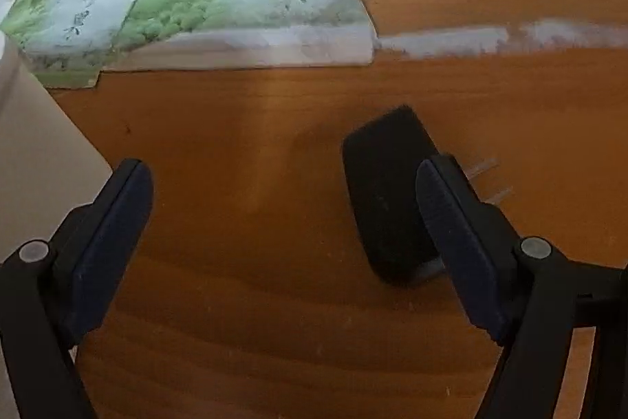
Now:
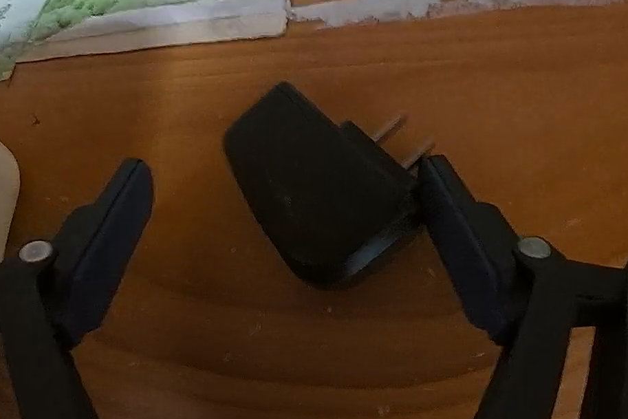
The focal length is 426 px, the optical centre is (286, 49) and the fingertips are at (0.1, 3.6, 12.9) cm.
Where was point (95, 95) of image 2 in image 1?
[190, 108]
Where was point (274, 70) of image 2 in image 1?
[365, 95]
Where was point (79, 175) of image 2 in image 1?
[177, 184]
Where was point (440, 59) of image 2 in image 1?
[508, 93]
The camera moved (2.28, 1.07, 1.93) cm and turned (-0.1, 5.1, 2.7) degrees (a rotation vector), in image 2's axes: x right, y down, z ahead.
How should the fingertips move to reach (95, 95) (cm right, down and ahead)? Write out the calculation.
Match in image 1: (190, 108)
Lens distortion: too large to triangulate
Depth by eye ~ 17.6 cm
Right of the camera ~ -8.6 cm
Down from the camera ~ 2.1 cm
Offset = (right, down, depth) - fingertips = (-8.6, 2.1, 17.6) - (0.1, 3.6, 12.9) = (-8.7, -1.5, 4.7) cm
Between the fingers? no
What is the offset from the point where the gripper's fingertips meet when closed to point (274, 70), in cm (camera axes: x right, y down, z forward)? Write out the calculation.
Match in image 1: (365, 95)
Lens distortion: small
With the camera's turn undone = (365, 95) rotated by (0.1, -5.1, -2.7) degrees = (328, 91)
Disparity in x = 328 - 274 = 54 px
Pixels from centre = 328 - 286 = 42 px
Depth = (focal length * move right - pixels from centre * move ahead) / disparity = (426 * 2.28 - 42 * 1.93) / 54 = (971.28 - 81.06) / 54 = 890.22 / 54 = 16.5 cm
Right of the camera = (x - centre x) * depth / focal length = (274 - 286) * 16.5 / 426 = -0.5 cm
Down from the camera = (y - centre y) * depth / focal length = (70 - 49) * 16.5 / 426 = 0.8 cm
Offset = (right, down, depth) - fingertips = (-0.5, 0.8, 16.5) - (0.1, 3.6, 12.9) = (-0.6, -2.8, 3.6) cm
Between the fingers? no
